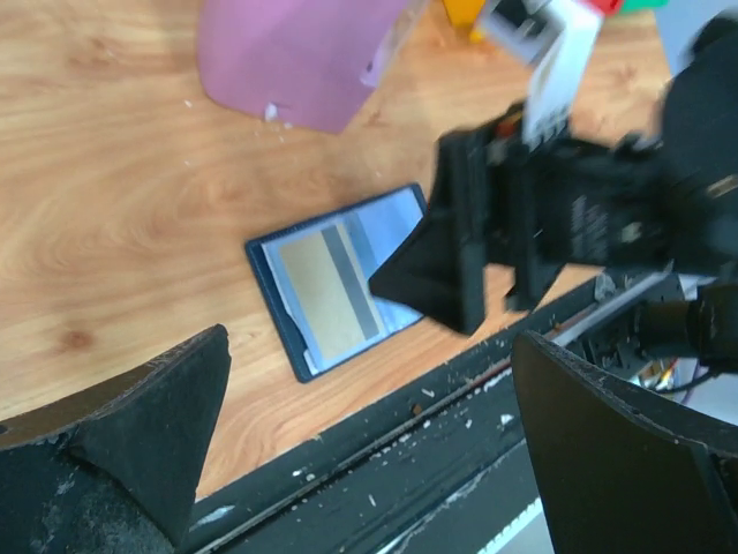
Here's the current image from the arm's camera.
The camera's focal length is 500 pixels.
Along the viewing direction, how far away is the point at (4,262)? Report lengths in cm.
26.3 centimetres
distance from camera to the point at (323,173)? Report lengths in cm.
37.0 centimetres
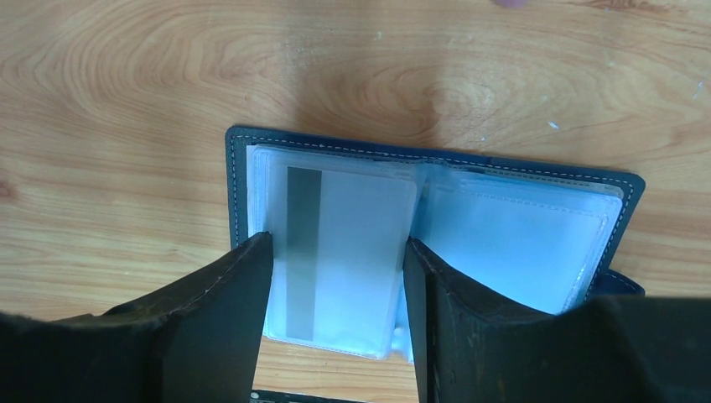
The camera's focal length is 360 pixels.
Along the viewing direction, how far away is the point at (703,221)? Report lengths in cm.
13.9 centimetres
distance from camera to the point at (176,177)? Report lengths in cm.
15.3 centimetres
